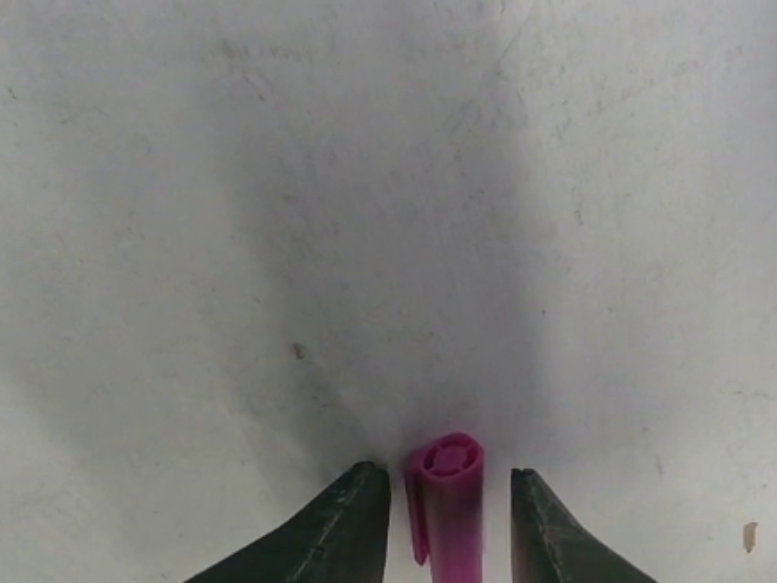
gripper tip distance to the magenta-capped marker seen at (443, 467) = 0.3 inches.
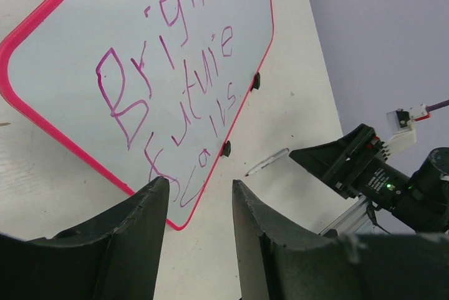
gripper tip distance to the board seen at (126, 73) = 5.0 inches.
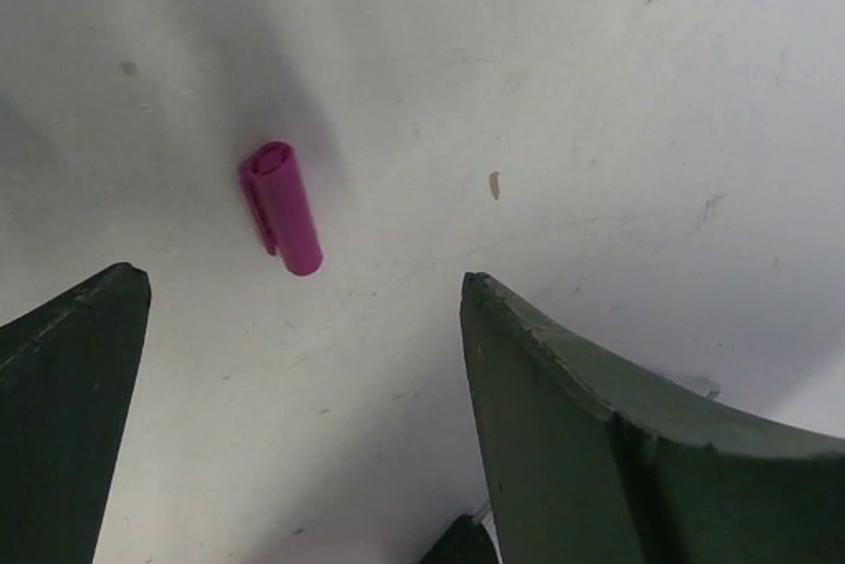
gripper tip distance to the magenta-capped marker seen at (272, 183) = 1.3 inches.
